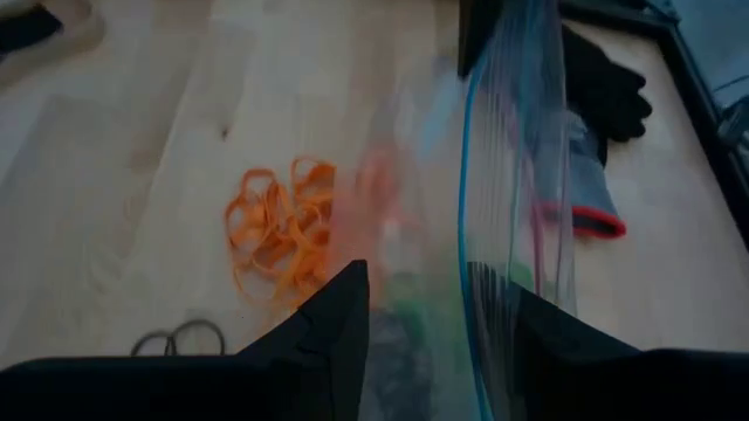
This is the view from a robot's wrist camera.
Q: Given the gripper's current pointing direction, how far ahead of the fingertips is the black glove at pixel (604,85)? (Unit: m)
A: 0.292 meters.
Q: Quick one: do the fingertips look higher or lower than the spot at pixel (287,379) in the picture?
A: Higher.
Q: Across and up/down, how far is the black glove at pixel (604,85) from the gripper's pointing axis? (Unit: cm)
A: 20.9 centimeters right, then 4.2 centimeters up.
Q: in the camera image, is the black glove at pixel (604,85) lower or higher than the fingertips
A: Higher.
